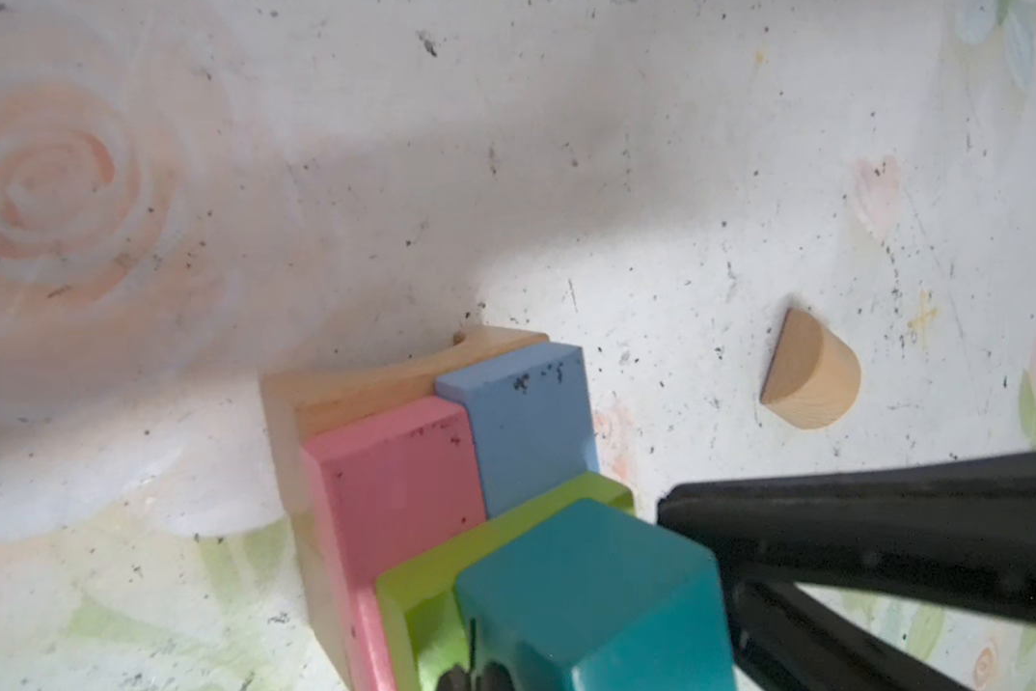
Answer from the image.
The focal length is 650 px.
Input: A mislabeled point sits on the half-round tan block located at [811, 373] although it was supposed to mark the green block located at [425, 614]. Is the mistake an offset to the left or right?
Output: right
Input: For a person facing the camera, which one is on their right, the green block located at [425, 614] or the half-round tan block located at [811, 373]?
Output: the green block
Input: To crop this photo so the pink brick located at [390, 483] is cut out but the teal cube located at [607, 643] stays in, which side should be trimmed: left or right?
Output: left
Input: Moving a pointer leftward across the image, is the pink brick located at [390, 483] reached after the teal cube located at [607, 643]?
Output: yes
